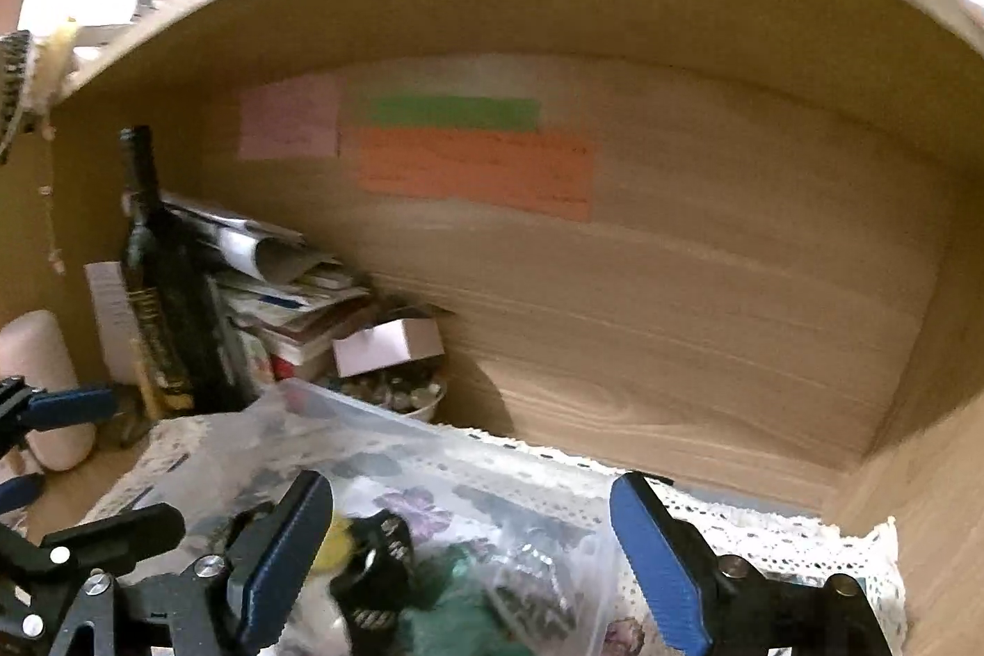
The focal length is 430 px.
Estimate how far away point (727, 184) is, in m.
0.25
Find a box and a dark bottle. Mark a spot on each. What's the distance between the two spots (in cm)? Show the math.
Box: at (401, 340), depth ≈ 33.7 cm
Dark bottle: at (169, 296), depth ≈ 27.5 cm
Difference in the image plane ≈ 18.6 cm
Depth difference = 33.7 − 27.5 = 6.2 cm
Distance = √(difference in the image plane² + depth difference²) = √(18.6² + 6.2²) = 19.6 cm
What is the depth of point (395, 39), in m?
0.23
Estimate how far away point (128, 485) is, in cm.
27.3
